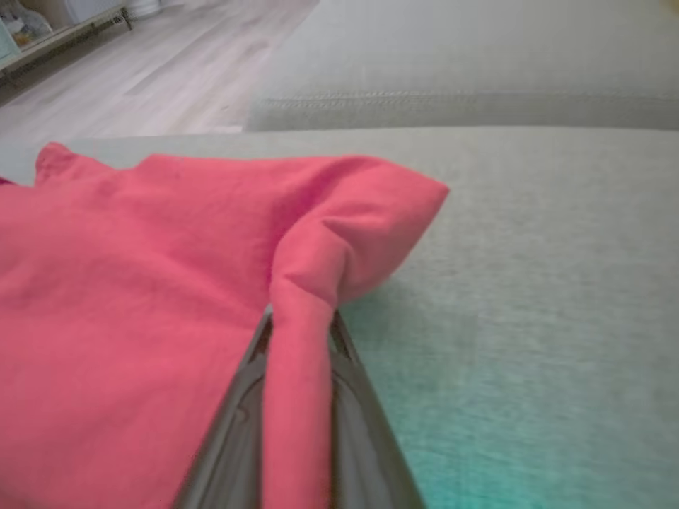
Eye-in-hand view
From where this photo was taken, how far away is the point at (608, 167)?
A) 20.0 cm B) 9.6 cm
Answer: A) 20.0 cm
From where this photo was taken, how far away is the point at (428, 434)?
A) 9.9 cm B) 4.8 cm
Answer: A) 9.9 cm
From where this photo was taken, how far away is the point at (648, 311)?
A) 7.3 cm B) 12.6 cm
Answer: B) 12.6 cm
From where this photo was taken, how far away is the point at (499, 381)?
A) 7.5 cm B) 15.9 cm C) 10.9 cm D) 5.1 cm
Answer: C) 10.9 cm
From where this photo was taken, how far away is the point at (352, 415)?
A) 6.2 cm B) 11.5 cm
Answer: A) 6.2 cm
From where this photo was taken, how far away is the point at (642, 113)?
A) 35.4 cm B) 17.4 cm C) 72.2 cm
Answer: A) 35.4 cm
